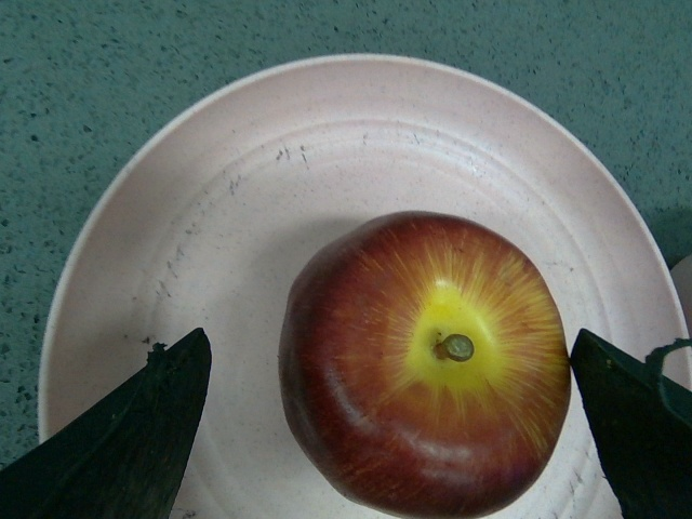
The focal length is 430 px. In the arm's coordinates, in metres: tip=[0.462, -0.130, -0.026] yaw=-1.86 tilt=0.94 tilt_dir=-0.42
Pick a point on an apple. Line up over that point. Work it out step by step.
Apple: pixel (424, 362)
Spot straight below the gripper: (388, 344)
Error right in the image ≈ 0.007 m
Error up in the image ≈ -0.005 m
Image right, in the arm's axes = (cos(yaw), sin(yaw)) = (cos(-1.86), sin(-1.86)) = (-0.285, -0.958)
Image up, in the arm's axes = (-sin(yaw), cos(yaw)) = (0.958, -0.285)
Move = error right × image right + error up × image up = 0.007 × (-0.285, -0.958) + (-0.005) × (0.958, -0.285) = (-0.007, -0.005) m
Goal = tip + move = (0.462, -0.130) + (-0.007, -0.005) = (0.455, -0.135) m
Length of the move = √((-0.007)² + (-0.005)²) = 0.009 m
Lined up to begin with (within 0.02 m)? 0.009 < 0.02, so yes
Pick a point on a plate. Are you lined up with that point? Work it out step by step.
Plate: pixel (271, 207)
Spot straight below the gripper: (388, 344)
Error right in the image ≈ -0.030 m
Error up in the image ≈ 0.063 m
Image right, in the arm's axes = (cos(yaw), sin(yaw)) = (cos(-1.86), sin(-1.86)) = (-0.285, -0.958)
Image up, in the arm's axes = (-sin(yaw), cos(yaw)) = (0.958, -0.285)
Move = error right × image right + error up × image up = -0.030 × (-0.285, -0.958) + 0.063 × (0.958, -0.285) = (0.069, 0.011) m
Goal = tip + move = (0.462, -0.130) + (0.069, 0.011) = (0.531, -0.119) m
Length of the move = √(0.069² + 0.011²) = 0.070 m
Lined up (within 0.02 m)? 0.070 ≥ 0.02, so no
